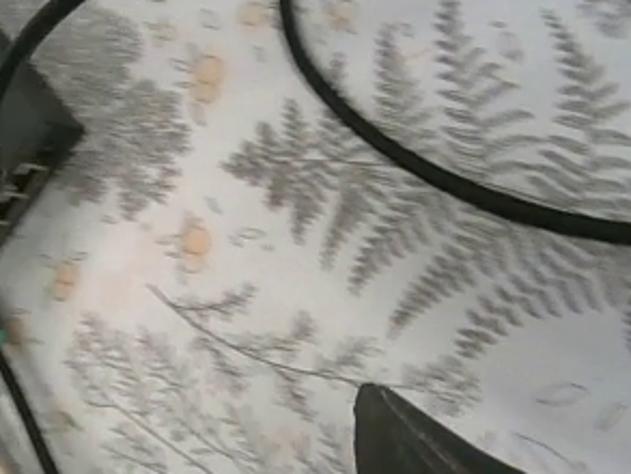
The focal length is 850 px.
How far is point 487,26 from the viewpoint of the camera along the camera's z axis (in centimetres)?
26.0

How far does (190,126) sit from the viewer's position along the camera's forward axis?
0.30 meters

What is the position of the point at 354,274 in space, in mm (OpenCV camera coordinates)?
(11, 12, 272)

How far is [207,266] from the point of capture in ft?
0.97

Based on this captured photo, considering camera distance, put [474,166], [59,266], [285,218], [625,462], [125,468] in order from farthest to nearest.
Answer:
[59,266] → [125,468] → [285,218] → [474,166] → [625,462]

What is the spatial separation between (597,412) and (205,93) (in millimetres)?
162

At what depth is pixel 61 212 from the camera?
325mm

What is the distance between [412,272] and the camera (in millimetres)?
264

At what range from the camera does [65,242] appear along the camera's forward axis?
32.3 centimetres

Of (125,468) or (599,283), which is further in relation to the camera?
(125,468)

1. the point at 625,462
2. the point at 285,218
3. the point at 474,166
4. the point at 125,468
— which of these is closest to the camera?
the point at 625,462

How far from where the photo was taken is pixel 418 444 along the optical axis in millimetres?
114

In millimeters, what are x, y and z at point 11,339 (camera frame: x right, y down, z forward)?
(-125, 42, 333)

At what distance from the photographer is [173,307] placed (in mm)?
300

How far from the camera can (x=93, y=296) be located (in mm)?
316

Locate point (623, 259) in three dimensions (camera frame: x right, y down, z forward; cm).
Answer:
(8.0, 0.7, 24.0)

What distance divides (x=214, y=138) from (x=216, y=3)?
48mm

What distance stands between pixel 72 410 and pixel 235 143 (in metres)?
0.12

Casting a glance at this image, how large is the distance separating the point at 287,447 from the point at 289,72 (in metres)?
0.12

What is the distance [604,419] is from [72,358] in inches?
7.44

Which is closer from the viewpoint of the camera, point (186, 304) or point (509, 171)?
point (509, 171)

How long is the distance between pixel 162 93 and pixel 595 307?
163 millimetres

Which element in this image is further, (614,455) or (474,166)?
(474,166)
